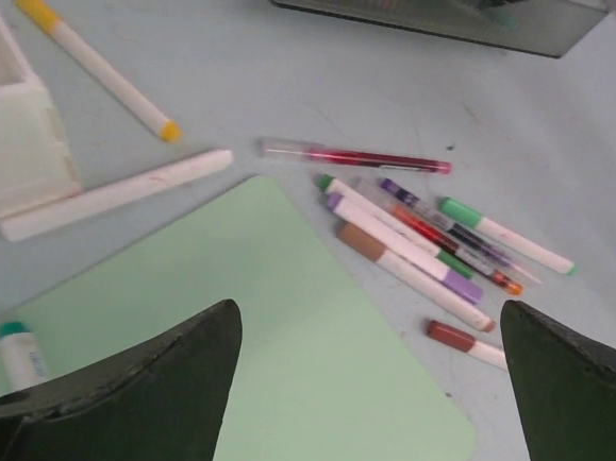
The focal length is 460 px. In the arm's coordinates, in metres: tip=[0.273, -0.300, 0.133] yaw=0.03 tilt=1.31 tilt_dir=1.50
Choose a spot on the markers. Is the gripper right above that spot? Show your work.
Markers: pixel (419, 244)
Going straight down, the gripper lands at: (287, 370)
Gap right in the image ≈ 0.082 m
Gap up in the image ≈ 0.088 m
Image right, in the arm's axes = (cos(yaw), sin(yaw)) = (cos(0.03), sin(0.03)) = (1.000, 0.030)
Image up, in the arm's axes = (-sin(yaw), cos(yaw)) = (-0.030, 1.000)
Move = gap right · image right + gap up · image up = 0.082 · (1.000, 0.030) + 0.088 · (-0.030, 1.000) = (0.079, 0.090) m
Target = tip + move = (0.273, -0.300) + (0.079, 0.090) = (0.352, -0.210) m
Length of the move = √(0.079² + 0.090²) = 0.120 m
Lined up (within 0.02 m)? 0.120 ≥ 0.02, so no
